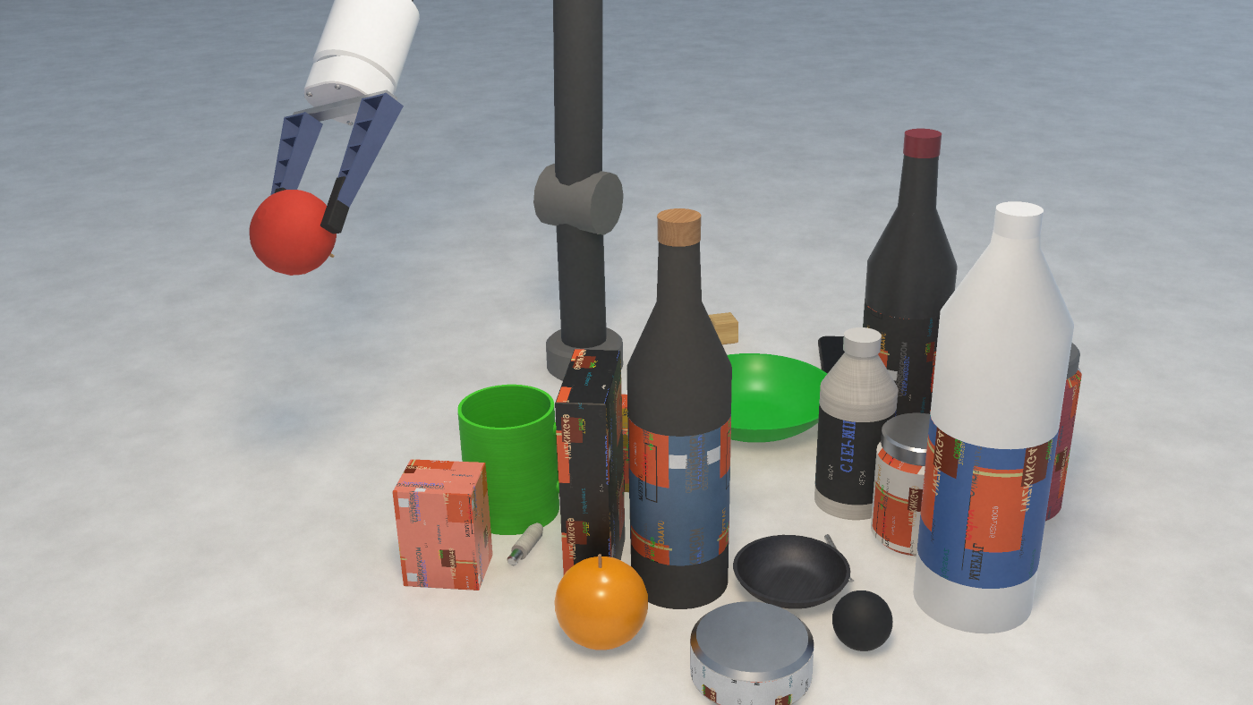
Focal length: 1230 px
Prompt: Report the point-to-point distance between the surface at (727, 525) and the bowl near (791, 571).
Response: 7.8 cm

Prompt: In the actual world, the surface at (1121, 659) is how far from the mug near (513, 454)?
Response: 47.9 cm

Prompt: What's the distance from my viewpoint to the bowl near (791, 571)?
Response: 96.6 cm

Prompt: Distance of the box near (591, 457) from the lens?
Response: 88.3 cm

Prompt: In three-dimensional space, how far apart are the bottle near (993, 432) and the box near (591, 457)?
Response: 27.9 cm

Prompt: Nearer to camera: the bottle near (993, 432), or the mug near (513, 454)?
Response: The bottle

Prompt: From the viewpoint of this shot, is the surface at (291, 432) under 200 cm away? Return a boolean.
Response: True

Prompt: How far are the surface at (852, 314) and the surface at (72, 680) from each other?
Response: 90.3 cm

